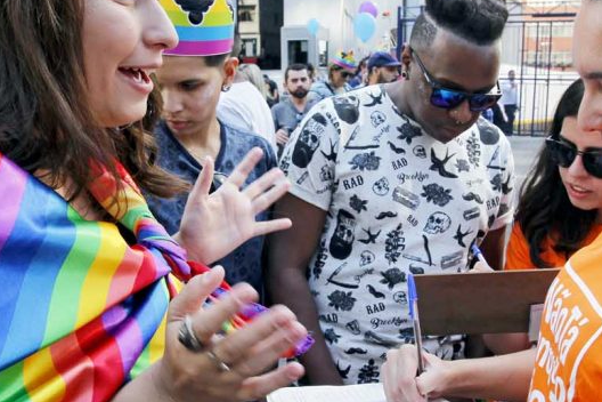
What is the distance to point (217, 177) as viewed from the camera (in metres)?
2.18

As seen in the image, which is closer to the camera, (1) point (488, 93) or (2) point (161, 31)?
(2) point (161, 31)

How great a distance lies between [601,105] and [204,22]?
153cm

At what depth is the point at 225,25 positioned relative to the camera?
7.59 ft

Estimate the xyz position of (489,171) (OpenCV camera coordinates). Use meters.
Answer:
(0.60, -0.09, 2.12)

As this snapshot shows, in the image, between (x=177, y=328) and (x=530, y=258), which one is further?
(x=530, y=258)

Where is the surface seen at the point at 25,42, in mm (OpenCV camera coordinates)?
(-388, -223, 990)

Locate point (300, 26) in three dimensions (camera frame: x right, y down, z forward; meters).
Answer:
(0.01, -4.48, 17.62)

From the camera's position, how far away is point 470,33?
1.93 m

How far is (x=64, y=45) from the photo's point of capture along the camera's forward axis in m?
1.04

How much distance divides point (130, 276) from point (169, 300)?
0.34 ft

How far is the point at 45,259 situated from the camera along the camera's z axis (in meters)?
0.90

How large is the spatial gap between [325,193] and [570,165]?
0.84 metres

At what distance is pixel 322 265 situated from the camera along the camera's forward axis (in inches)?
78.6

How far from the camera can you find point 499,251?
7.64ft

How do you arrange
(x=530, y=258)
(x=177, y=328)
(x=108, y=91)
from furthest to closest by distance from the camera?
(x=530, y=258) → (x=108, y=91) → (x=177, y=328)

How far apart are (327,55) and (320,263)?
15952 mm

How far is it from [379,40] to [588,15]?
17.9 metres

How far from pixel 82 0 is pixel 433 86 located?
1117 mm

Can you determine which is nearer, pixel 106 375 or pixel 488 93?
pixel 106 375

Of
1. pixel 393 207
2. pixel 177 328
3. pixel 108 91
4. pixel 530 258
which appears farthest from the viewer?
pixel 530 258

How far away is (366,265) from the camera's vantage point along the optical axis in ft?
6.34

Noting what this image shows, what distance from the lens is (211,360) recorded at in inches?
33.3
